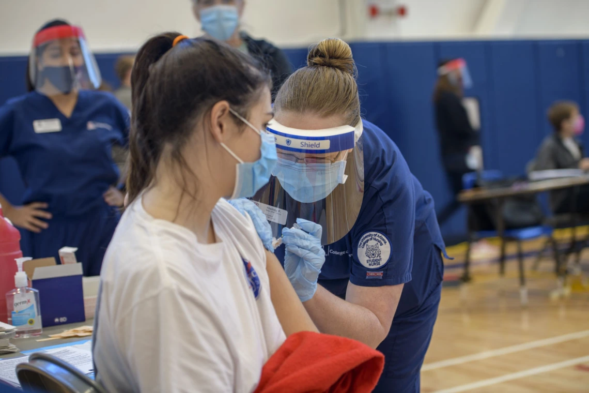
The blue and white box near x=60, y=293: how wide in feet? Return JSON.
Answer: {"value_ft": 0.3}
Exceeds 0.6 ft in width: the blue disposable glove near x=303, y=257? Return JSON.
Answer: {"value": false}
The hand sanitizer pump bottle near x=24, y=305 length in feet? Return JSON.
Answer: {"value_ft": 0.6}
